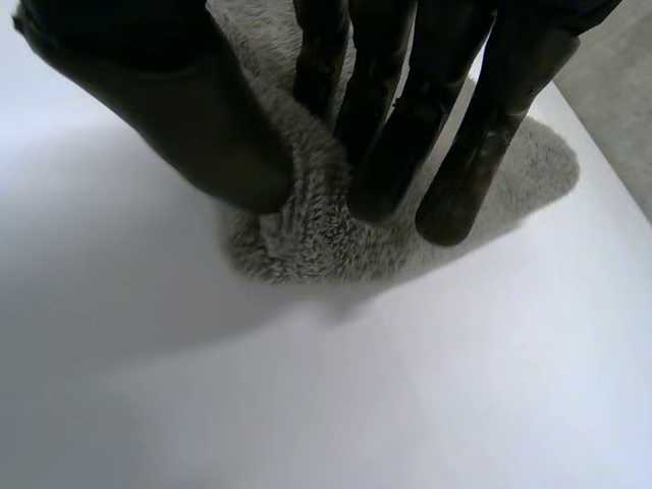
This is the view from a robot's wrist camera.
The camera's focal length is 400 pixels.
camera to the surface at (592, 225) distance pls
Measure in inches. 14.6 inches
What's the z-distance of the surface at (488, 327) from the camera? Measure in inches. 7.6 inches
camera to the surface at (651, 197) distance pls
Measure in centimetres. 51.7 centimetres
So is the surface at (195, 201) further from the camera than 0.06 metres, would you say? Yes
